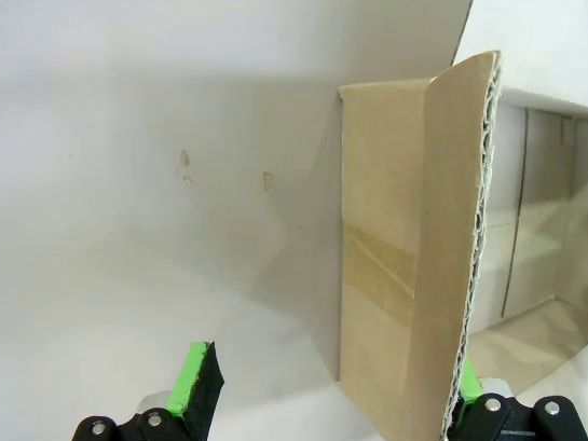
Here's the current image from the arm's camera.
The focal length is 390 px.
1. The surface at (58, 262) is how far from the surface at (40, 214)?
about 3.4 cm
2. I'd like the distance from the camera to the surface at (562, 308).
about 41.5 cm
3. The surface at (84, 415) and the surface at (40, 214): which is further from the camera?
the surface at (84, 415)
